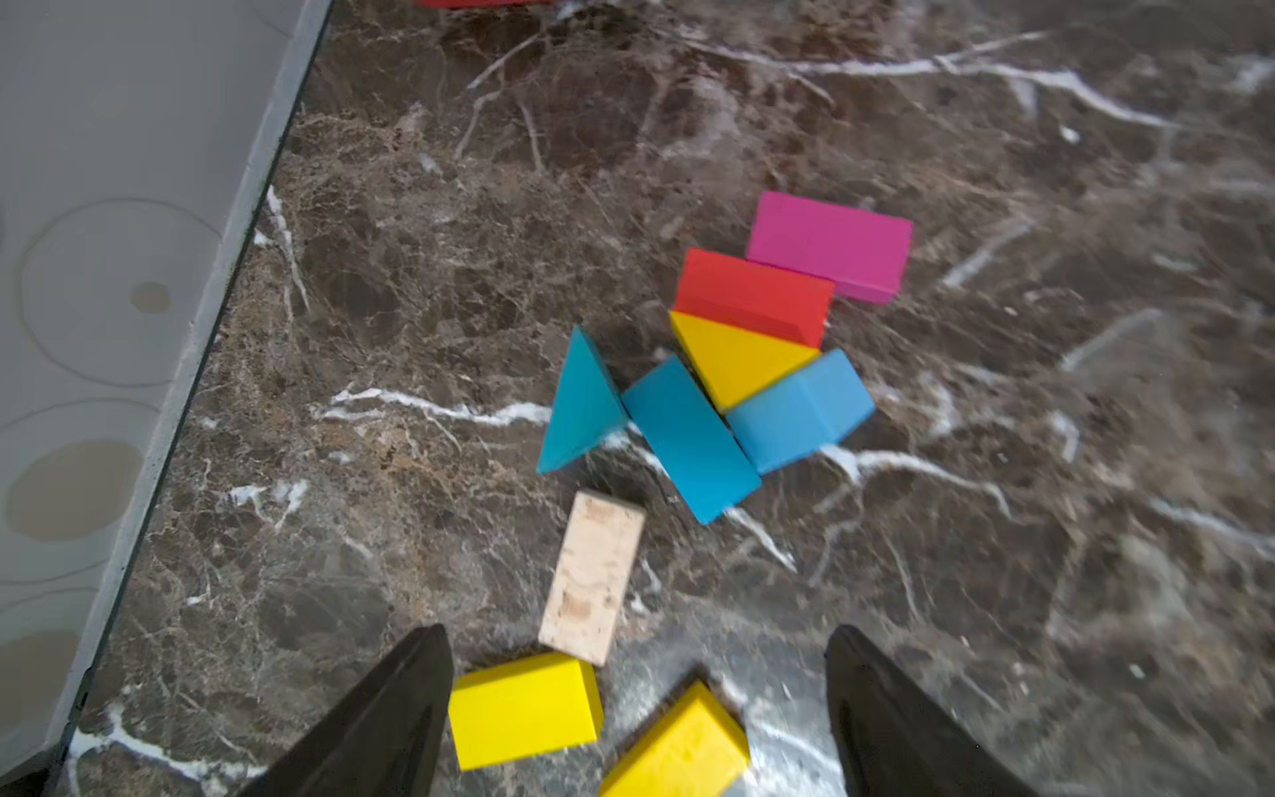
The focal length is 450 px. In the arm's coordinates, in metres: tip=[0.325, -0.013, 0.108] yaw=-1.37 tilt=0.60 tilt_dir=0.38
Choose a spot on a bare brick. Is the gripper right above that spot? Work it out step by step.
Bare brick: pixel (593, 576)
Going straight down, the gripper lands at: (660, 552)
Gap right in the picture ≈ -0.027 m
Gap up in the picture ≈ -0.007 m
Picture right, in the arm's axes = (cos(yaw), sin(yaw)) = (cos(-1.37), sin(-1.37)) = (0.199, -0.980)
Picture up, in the arm's axes = (-sin(yaw), cos(yaw)) = (0.980, 0.199)
Move = gap right × picture right + gap up × picture up = -0.027 × (0.199, -0.980) + (-0.007) × (0.980, 0.199) = (-0.012, 0.025) m
New position = tip + move = (0.325, -0.013) + (-0.012, 0.025) = (0.313, 0.012) m
Distance to move = √((-0.012)² + 0.025²) = 0.028 m
Lined up (within 0.02 m)? 0.028 ≥ 0.02, so no
